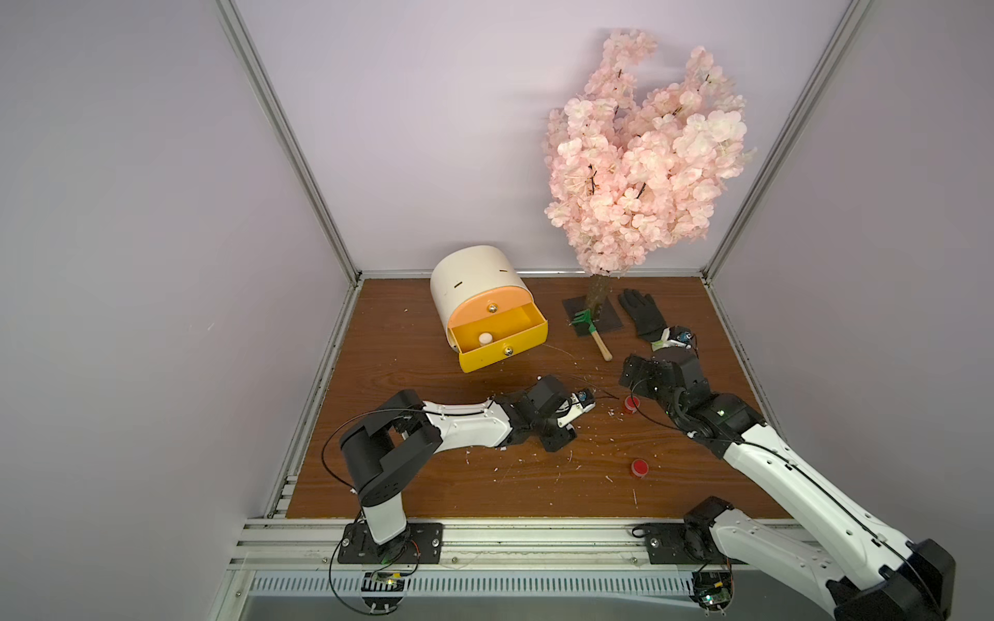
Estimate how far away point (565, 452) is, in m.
0.867
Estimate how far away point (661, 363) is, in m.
0.584
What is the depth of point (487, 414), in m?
0.605
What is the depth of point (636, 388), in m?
0.703
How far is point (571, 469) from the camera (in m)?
0.844
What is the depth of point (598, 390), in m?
0.965
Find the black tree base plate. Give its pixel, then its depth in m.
(607, 319), 1.105 m
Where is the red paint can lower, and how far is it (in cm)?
(640, 467), 81.4 cm
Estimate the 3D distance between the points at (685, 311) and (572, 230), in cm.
55.7
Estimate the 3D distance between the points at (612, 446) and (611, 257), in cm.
43.6
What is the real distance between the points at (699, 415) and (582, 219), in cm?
40.4
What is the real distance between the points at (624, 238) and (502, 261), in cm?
31.3
